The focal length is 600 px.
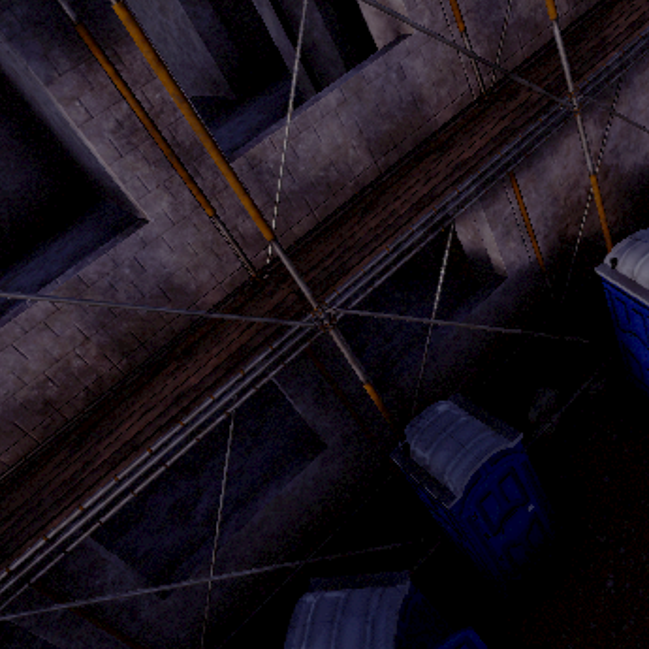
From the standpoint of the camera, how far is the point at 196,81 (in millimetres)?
16626

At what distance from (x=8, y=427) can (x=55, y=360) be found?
0.83 m

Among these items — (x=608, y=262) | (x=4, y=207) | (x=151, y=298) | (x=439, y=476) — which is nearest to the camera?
(x=439, y=476)

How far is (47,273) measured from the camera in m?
11.0

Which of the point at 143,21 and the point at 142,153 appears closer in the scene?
the point at 142,153

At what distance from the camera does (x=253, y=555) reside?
28.4ft

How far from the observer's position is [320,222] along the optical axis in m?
7.43

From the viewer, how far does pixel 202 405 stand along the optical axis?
18.6 feet

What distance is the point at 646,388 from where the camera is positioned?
8.26m

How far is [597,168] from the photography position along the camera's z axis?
9676mm

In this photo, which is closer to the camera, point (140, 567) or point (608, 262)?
point (608, 262)

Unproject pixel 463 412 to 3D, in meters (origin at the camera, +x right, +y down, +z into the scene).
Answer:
(1.64, 1.03, 6.78)

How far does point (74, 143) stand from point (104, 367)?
18.1 ft

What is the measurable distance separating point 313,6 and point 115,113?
16.2 ft

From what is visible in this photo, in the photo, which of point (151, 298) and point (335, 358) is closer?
point (151, 298)

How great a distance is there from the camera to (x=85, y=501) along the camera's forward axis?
5413mm

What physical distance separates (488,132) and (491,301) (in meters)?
3.18

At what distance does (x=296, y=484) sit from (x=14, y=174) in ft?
29.7

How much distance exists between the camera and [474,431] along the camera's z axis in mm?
6426

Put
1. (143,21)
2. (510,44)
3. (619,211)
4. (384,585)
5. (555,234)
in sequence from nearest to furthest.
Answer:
1. (384,585)
2. (510,44)
3. (555,234)
4. (619,211)
5. (143,21)

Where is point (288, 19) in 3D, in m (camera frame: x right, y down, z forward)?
(-0.53, -5.20, 10.68)

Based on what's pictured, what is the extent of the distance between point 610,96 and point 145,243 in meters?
7.79

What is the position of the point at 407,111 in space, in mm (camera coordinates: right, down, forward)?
(1122, -2748, 7849)
